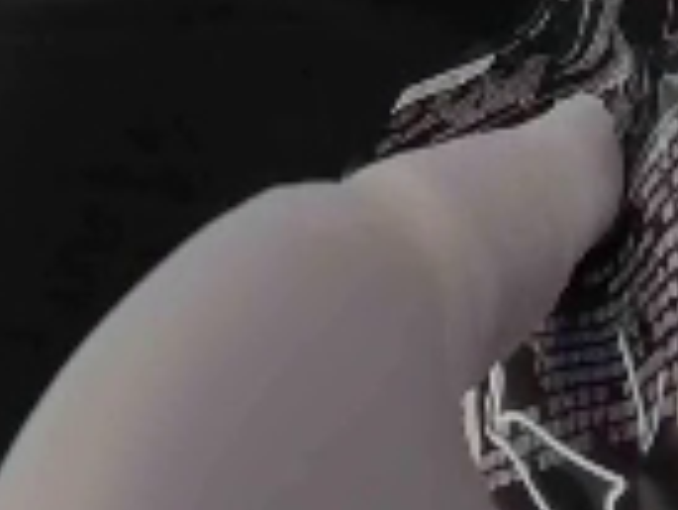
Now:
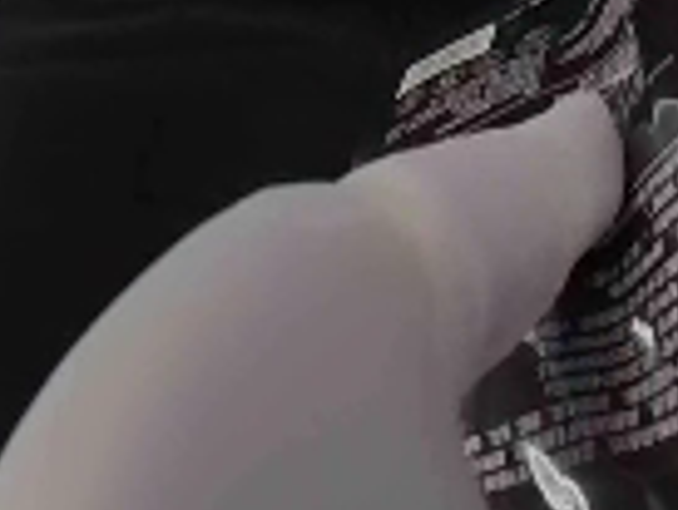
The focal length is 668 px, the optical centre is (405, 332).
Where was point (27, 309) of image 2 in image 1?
[17, 291]
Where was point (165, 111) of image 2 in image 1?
[163, 89]
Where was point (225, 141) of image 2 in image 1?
[223, 124]
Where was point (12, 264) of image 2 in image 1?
[3, 243]
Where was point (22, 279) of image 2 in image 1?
[13, 260]
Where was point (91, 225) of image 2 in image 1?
[84, 206]
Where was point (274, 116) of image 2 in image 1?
[274, 100]
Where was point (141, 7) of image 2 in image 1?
out of view
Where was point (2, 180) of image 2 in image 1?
out of view
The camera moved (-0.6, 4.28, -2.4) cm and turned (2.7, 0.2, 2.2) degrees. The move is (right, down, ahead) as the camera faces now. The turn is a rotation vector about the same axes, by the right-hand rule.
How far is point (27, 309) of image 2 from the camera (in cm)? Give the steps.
Match in image 1: (17, 291)
Lens distortion: too large to triangulate
Depth ~ 89.6 cm
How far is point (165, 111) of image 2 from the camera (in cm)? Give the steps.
Match in image 1: (163, 89)
Lens distortion: too large to triangulate
Depth ~ 103.6 cm
